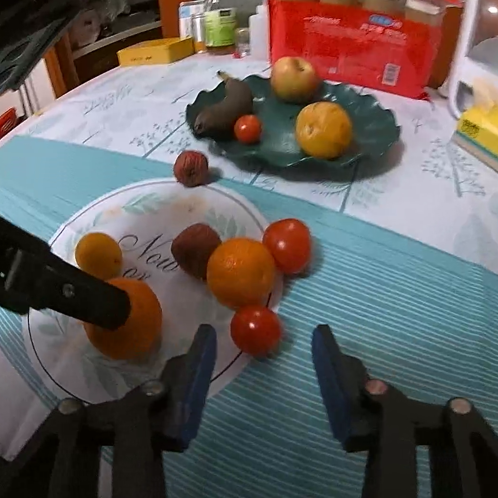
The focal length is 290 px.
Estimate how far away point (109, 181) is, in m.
0.255
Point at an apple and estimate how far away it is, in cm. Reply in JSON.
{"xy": [295, 82], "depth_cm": 31.1}
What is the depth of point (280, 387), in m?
0.144
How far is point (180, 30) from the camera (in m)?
0.573
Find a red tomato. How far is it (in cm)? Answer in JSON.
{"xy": [256, 327], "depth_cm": 14.3}
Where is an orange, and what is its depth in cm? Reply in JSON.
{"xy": [239, 268], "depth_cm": 15.1}
